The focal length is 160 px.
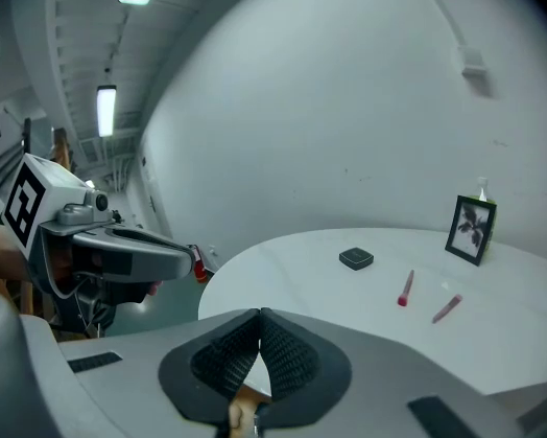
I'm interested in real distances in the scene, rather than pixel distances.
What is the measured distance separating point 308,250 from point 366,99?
58.3 cm

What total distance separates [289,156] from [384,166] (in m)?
0.41

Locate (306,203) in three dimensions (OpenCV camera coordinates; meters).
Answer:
(0.156, -0.075, 0.745)

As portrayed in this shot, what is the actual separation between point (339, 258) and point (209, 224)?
4.071 feet

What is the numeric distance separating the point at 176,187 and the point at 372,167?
6.005 feet

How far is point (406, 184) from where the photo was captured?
1.561ft

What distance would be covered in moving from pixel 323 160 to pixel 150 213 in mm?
3770

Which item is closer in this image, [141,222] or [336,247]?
[336,247]

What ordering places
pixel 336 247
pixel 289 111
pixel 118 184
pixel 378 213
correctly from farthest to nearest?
pixel 118 184
pixel 289 111
pixel 378 213
pixel 336 247

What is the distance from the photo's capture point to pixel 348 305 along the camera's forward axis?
0.26 metres

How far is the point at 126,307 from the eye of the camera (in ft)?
4.10

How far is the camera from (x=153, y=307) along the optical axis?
1.29 m

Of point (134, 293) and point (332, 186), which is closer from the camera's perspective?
point (134, 293)

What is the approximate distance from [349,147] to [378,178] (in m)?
0.16

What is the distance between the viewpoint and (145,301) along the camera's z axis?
1.38m

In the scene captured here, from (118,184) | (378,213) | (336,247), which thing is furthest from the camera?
(118,184)

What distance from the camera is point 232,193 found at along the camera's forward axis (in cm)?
104.8

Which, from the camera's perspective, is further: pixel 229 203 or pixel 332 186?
pixel 229 203

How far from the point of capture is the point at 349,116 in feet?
1.72

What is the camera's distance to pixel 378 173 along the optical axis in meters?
0.53

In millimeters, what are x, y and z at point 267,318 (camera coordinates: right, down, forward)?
(-3, 65, 92)

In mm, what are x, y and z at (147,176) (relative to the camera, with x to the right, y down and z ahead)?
(-2270, -826, 2357)

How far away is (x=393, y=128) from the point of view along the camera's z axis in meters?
0.45
